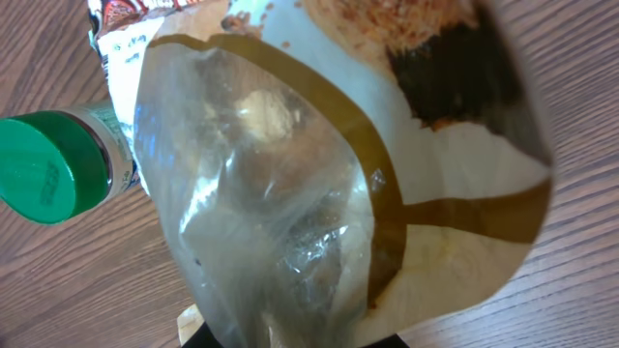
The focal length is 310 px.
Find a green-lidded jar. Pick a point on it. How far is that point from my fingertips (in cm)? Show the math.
Where the fingertips would meet: at (305, 287), depth: about 9.5 cm
Green-lidded jar: at (68, 165), depth: about 17.1 cm
Ahead = object depth - fingertip depth = 17.1 - 9.5 = 7.6 cm
Right of the fingertips: about -13.1 cm
Down from the fingertips: about -3.9 cm
Total distance = sqrt(ahead^2 + right^2 + down^2) = sqrt(7.6^2 + (-13.1)^2 + (-3.9)^2) = 15.6 cm
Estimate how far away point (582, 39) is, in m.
0.17
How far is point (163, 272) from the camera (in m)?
0.30
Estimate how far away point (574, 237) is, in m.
0.20
